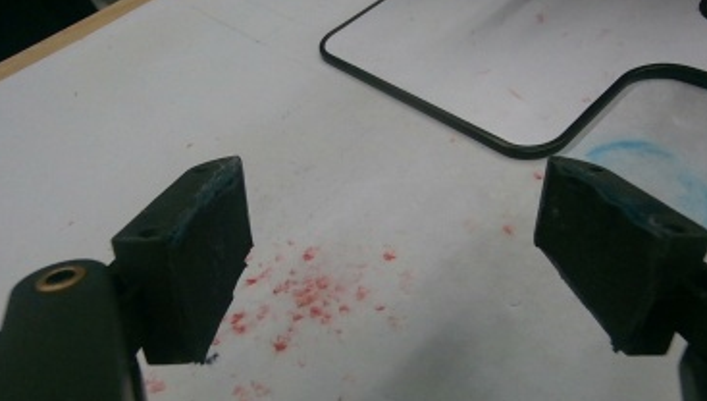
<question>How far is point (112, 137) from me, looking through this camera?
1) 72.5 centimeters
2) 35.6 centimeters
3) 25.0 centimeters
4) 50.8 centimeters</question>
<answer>3</answer>
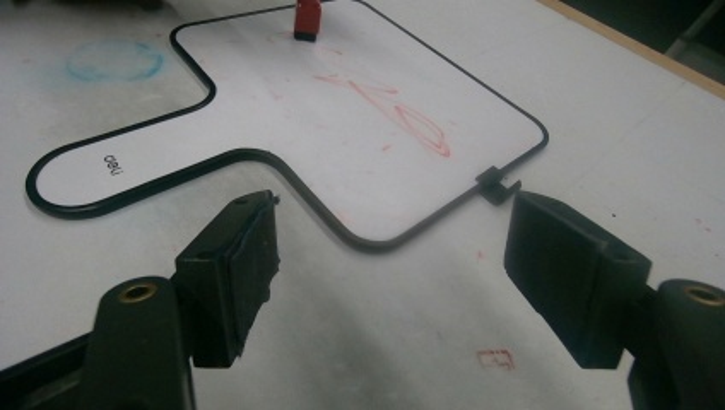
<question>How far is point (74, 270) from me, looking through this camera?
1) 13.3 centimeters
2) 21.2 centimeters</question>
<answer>1</answer>
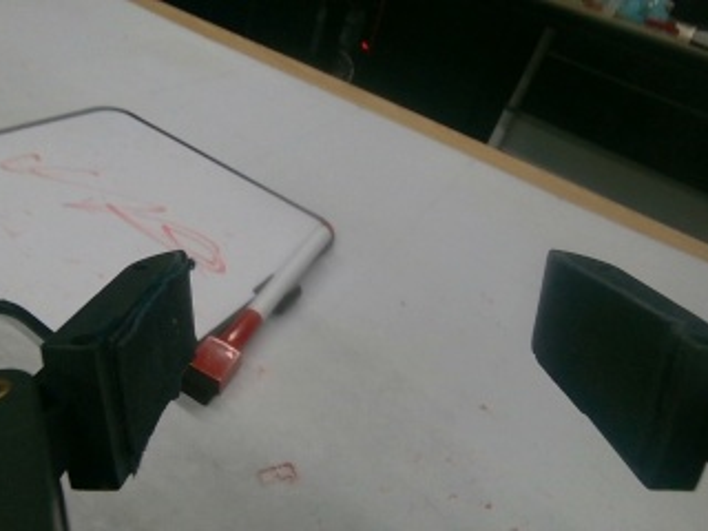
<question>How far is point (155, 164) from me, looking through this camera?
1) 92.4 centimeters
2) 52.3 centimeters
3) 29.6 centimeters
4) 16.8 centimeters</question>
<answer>3</answer>
